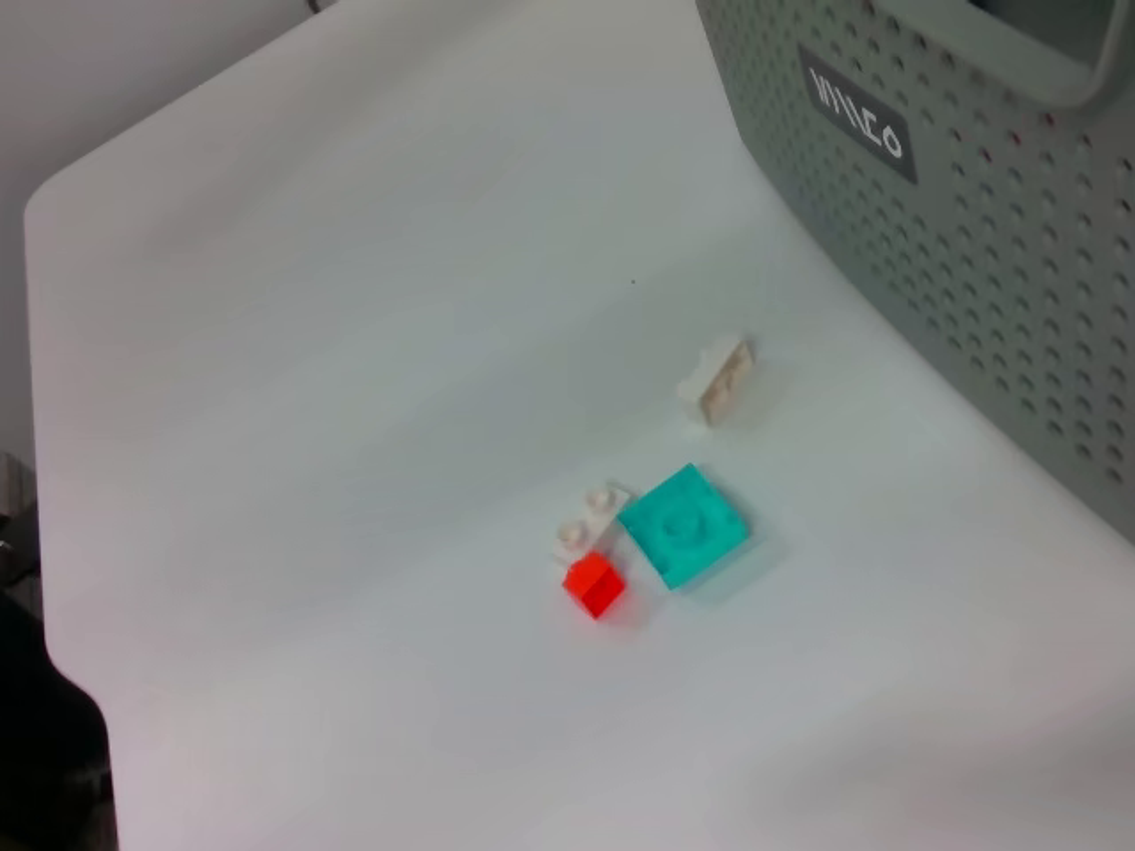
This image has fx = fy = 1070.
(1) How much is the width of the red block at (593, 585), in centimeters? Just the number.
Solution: 1.7
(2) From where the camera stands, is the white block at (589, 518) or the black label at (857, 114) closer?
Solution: black label
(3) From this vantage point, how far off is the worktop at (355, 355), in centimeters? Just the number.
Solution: 47.9
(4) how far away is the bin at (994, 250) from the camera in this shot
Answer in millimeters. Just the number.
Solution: 262
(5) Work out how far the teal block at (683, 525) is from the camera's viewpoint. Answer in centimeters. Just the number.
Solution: 35.0
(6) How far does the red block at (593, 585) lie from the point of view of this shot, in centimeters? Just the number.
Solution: 34.2
